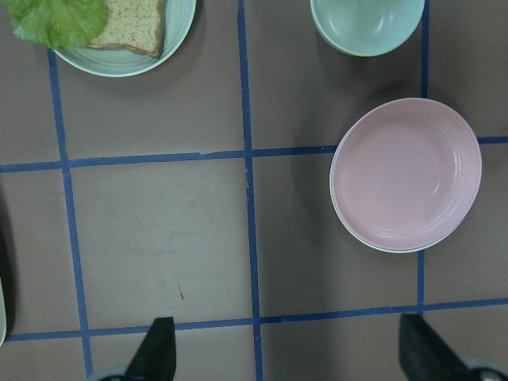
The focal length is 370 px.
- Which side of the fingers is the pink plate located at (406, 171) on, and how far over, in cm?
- 19.3 centimetres to the right
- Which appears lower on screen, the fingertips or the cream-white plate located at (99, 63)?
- the fingertips
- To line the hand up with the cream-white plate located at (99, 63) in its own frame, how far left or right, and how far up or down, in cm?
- 21.3 centimetres to the left and 18.4 centimetres up
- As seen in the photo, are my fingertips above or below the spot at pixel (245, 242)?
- below
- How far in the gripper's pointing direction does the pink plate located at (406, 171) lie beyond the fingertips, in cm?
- roughly 35.8 centimetres
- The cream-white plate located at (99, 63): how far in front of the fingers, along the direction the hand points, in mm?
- roughly 325 millimetres
